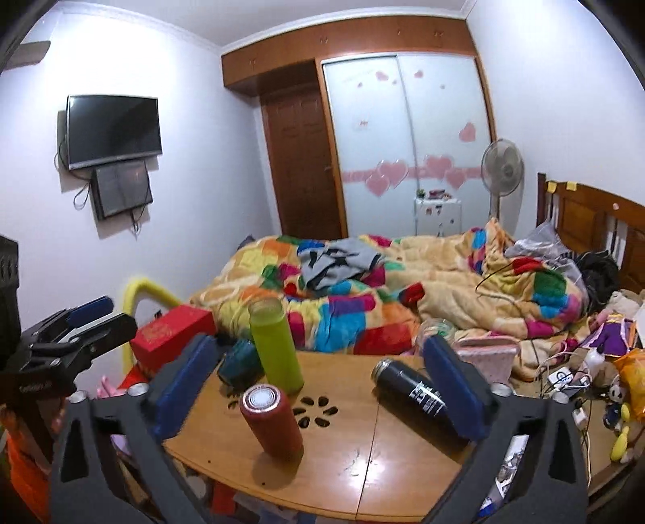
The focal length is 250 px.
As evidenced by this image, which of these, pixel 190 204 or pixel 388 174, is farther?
pixel 388 174

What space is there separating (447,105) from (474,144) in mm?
430

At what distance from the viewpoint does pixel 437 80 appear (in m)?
1.575

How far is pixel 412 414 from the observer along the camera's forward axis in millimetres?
329

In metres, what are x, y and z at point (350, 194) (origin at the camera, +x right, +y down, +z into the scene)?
(0.327, -0.690, 2.261)

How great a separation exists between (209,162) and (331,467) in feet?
7.466

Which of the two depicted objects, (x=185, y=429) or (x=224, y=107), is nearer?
(x=185, y=429)

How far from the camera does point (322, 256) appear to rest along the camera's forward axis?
1.032 m

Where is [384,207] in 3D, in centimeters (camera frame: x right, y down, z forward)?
(63.6, -55.7, 222.0)

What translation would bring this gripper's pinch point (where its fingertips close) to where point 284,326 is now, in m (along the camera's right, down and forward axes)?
(-0.050, 0.055, 0.248)

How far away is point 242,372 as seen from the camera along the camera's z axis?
1.414ft

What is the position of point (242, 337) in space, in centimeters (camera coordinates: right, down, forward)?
(-23.9, 22.5, 75.9)

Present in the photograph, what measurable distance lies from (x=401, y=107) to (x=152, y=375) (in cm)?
249.5

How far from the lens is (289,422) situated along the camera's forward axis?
0.262 metres

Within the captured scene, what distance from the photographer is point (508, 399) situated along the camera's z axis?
0.061m

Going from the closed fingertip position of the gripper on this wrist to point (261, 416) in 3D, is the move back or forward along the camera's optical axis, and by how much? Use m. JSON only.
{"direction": "forward", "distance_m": 0.109}

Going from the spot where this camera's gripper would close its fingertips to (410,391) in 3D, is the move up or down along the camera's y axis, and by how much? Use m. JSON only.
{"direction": "down", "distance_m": 0.148}

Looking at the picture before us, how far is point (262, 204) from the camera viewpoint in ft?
9.531

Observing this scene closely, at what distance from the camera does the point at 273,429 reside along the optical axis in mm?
247

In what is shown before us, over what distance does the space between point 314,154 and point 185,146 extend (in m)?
1.543

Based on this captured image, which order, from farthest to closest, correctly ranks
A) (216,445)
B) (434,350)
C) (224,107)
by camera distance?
(224,107) → (216,445) → (434,350)

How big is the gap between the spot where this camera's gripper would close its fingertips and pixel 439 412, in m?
0.272

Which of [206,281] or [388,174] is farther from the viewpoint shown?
[388,174]

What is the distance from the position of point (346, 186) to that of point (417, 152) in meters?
0.738

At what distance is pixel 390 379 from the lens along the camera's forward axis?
354mm

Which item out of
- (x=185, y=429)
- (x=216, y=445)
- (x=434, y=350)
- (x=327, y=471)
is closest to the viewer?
(x=434, y=350)

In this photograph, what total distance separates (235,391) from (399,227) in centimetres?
213.7
